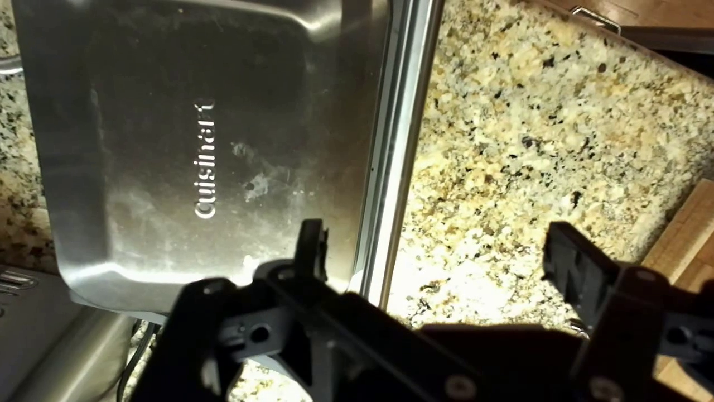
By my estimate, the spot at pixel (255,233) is 0.286 m from the camera.
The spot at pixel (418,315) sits 0.516 m from the camera.
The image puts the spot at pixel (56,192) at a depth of 0.274 m.
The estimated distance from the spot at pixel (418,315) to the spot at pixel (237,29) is 0.397 m.
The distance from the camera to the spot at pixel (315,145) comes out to 0.273 m.
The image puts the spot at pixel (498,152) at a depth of 0.440 m.
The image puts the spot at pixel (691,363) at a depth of 0.113 m.
